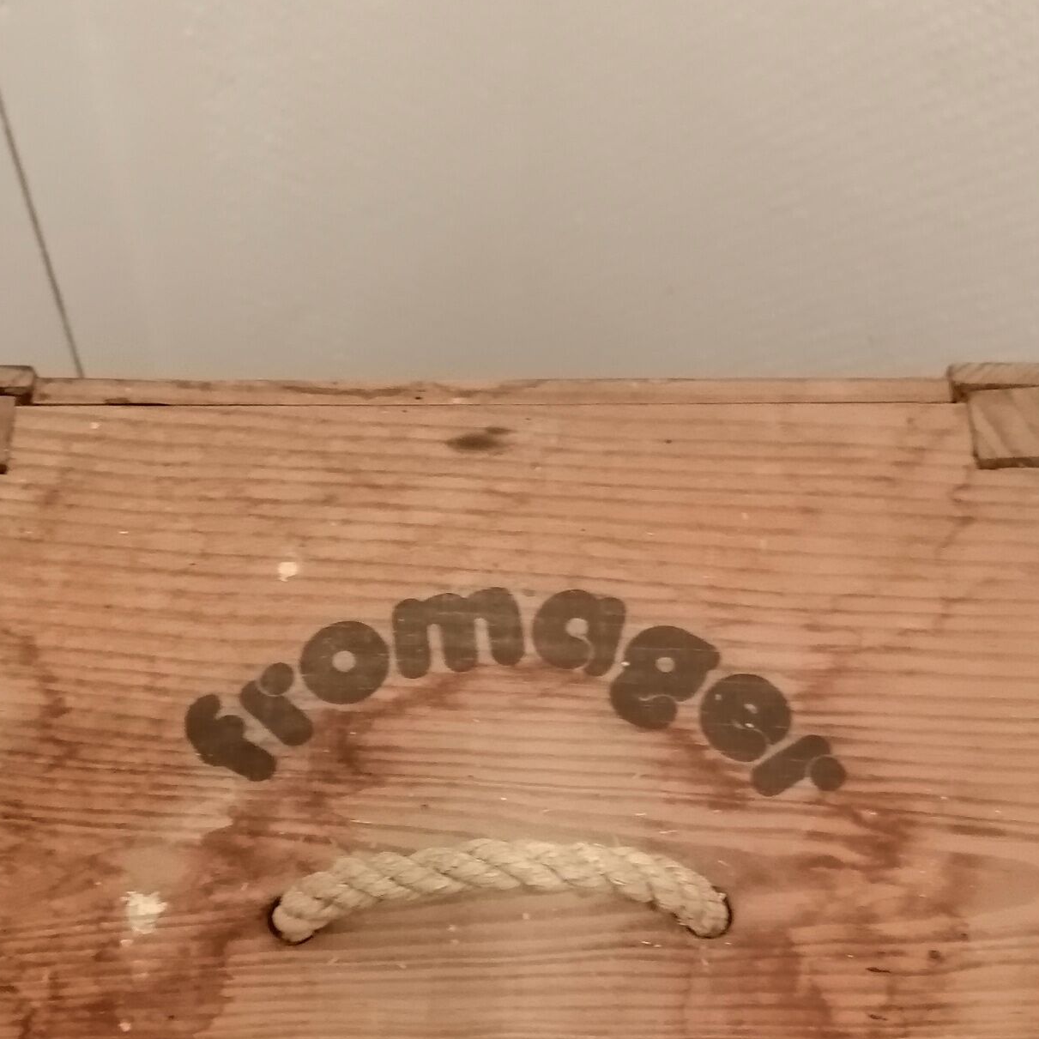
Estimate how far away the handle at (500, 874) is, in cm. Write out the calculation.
Edge pixels: (274, 903), (726, 894)
Physical span ≈ 9.1 cm
Span in pixels = sqrt((726 - 274)^2 + (903 - 894)^2) = 452 px
Focal length ≈ 2100 px
Depth = focal length * physical span / span in pixels = 2100 * 9.1 / 452 = 42.3 cm
